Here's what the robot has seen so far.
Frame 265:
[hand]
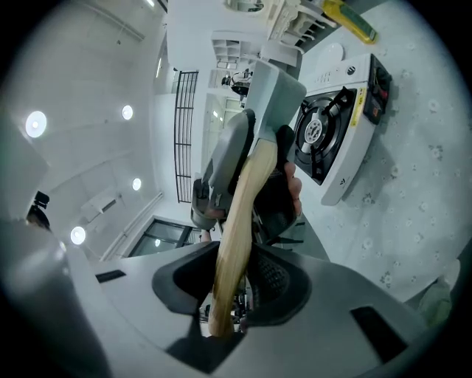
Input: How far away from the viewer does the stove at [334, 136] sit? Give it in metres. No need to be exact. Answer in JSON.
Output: {"answer_m": 0.2}
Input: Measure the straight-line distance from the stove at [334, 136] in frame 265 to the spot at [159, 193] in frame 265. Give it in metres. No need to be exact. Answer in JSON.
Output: {"answer_m": 6.6}
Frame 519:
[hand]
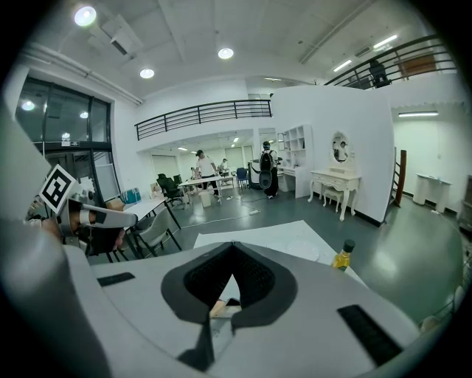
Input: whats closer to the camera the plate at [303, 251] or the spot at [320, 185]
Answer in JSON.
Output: {"answer": "plate at [303, 251]"}
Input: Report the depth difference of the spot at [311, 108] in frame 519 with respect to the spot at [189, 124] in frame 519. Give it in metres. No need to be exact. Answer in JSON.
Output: {"answer_m": -1.9}
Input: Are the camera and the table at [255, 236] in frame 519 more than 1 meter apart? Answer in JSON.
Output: {"answer": false}
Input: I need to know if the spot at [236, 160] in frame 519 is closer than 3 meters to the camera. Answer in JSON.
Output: {"answer": false}
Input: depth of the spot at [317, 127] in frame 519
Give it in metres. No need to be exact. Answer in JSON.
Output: {"answer_m": 2.0}
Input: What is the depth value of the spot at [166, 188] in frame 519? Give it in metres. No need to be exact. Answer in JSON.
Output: {"answer_m": 3.3}
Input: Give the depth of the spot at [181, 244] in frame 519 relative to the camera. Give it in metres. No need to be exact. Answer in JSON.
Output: {"answer_m": 1.7}
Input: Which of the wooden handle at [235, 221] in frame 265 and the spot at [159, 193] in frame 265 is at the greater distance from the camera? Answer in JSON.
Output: {"answer": "spot at [159, 193] in frame 265"}
